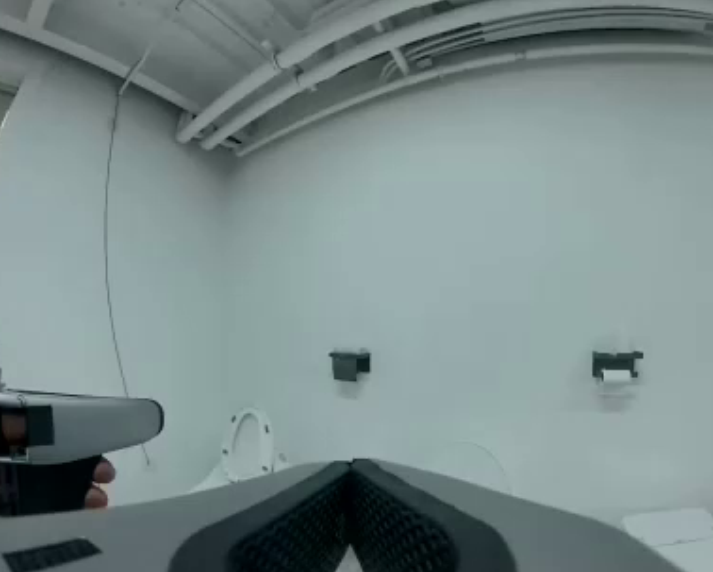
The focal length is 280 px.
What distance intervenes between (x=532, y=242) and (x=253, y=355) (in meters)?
1.643

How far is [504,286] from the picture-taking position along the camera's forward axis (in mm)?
1075

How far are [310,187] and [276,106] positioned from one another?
915mm

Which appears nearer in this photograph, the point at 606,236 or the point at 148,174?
the point at 606,236

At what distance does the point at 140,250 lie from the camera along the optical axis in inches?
58.70

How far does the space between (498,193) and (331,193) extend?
871 millimetres

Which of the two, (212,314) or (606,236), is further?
(212,314)

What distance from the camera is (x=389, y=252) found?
4.430 feet

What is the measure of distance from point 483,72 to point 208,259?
6.607 feet

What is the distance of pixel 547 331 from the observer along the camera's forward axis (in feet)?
3.166

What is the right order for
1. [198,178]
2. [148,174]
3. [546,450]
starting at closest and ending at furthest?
[546,450] < [148,174] < [198,178]

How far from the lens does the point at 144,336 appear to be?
1443 millimetres

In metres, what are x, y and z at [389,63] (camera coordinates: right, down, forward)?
(0.176, -1.192, 1.351)

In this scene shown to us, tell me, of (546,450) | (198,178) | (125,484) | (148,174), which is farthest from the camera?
(198,178)

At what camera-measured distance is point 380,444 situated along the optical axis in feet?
4.022

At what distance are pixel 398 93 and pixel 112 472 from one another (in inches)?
71.76

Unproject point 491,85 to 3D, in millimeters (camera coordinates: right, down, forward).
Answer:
(647, -989, 1201)

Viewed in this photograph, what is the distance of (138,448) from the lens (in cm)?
125.7

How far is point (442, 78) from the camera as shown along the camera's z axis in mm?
1336

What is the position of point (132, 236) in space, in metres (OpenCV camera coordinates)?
(-1.327, -0.330, 1.455)

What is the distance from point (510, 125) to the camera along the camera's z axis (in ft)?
3.740

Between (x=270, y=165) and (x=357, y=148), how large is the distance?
68.8cm

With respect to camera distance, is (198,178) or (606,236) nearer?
(606,236)
